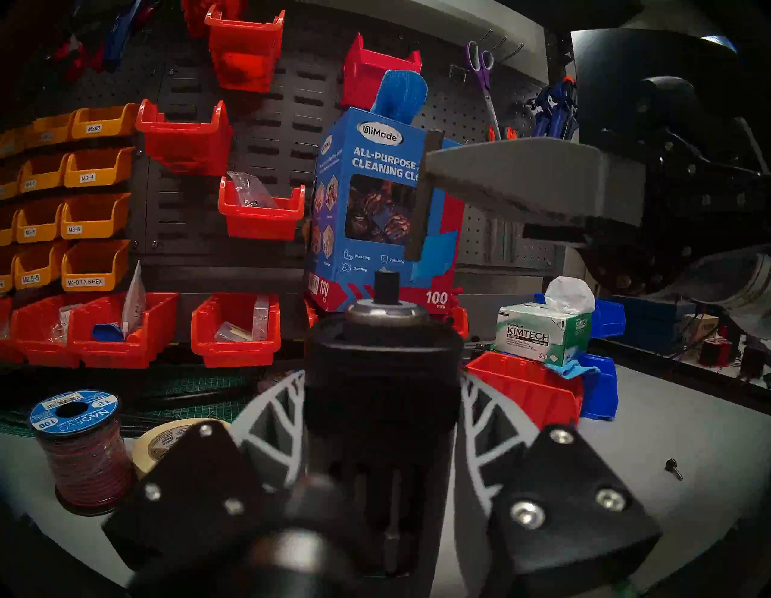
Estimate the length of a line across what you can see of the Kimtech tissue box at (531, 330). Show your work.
True size ≈ 15.7 cm
Opposite edges: (497, 324), (588, 342)
Apparent size = √((588 - 497)² + (342 - 324)²) = 93 px
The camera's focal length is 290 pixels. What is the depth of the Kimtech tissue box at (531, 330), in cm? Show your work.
Depth = focal length × true size / apparent size = 290 × 15.7 / 93 = 49.0 cm
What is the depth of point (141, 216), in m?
0.425
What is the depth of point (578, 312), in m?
0.440
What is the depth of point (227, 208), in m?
0.335
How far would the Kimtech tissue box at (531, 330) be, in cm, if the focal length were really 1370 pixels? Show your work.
Depth = focal length × true size / apparent size = 1370 × 15.7 / 93 = 231.3 cm
